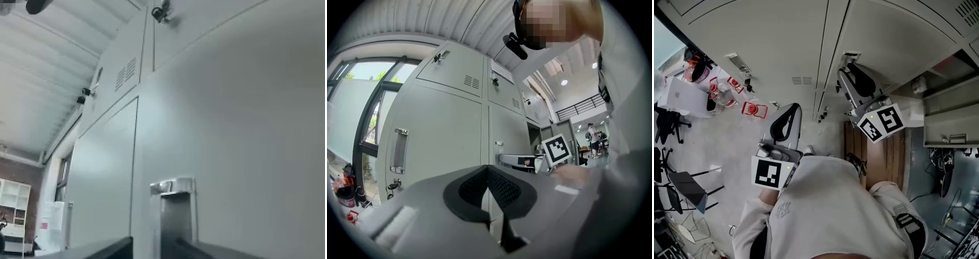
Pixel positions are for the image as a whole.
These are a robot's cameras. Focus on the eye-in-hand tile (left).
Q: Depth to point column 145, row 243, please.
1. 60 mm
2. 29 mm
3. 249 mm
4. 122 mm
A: 4. 122 mm
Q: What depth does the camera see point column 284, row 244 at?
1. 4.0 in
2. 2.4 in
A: 2. 2.4 in
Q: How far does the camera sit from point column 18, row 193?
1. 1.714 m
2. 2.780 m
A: 2. 2.780 m
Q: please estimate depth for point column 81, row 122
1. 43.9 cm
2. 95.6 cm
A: 1. 43.9 cm
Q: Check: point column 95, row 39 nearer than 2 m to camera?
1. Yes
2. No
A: 1. Yes
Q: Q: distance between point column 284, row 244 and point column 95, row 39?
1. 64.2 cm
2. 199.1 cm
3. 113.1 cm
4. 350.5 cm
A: 2. 199.1 cm
